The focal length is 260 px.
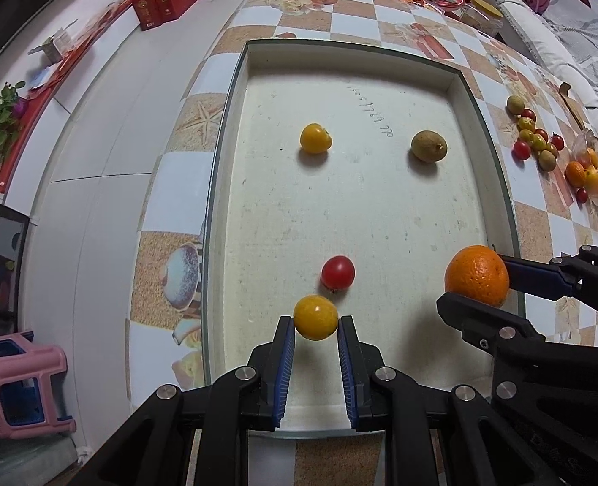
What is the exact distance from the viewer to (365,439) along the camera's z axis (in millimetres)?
143

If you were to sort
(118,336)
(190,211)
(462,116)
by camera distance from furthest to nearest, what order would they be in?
1. (118,336)
2. (462,116)
3. (190,211)

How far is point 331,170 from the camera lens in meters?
0.18

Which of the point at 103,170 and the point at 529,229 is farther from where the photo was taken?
the point at 103,170

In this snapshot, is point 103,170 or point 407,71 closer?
point 407,71

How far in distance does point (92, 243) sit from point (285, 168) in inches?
38.58

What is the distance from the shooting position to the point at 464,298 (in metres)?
0.10

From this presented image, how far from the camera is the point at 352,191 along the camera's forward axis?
0.592 feet

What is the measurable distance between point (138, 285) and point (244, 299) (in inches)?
3.24

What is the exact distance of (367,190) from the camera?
0.593 feet

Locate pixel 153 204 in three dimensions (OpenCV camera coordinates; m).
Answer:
(-0.112, -0.031, 0.178)

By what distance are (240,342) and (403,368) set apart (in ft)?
0.37

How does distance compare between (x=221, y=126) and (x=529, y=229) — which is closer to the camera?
(x=221, y=126)

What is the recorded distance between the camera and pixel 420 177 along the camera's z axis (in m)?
0.18

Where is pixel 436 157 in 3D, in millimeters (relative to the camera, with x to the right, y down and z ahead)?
(103, -67, 172)

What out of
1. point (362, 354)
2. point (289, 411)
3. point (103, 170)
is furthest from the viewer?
point (103, 170)

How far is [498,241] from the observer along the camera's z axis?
16.4 centimetres

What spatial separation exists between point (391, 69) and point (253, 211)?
7.65 inches

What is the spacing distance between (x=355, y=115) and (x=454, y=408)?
0.695ft

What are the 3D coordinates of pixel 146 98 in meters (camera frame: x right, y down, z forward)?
(-0.712, -0.674, 0.918)

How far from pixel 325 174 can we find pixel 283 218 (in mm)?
45

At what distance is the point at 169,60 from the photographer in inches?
38.90

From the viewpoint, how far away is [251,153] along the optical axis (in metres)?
0.19
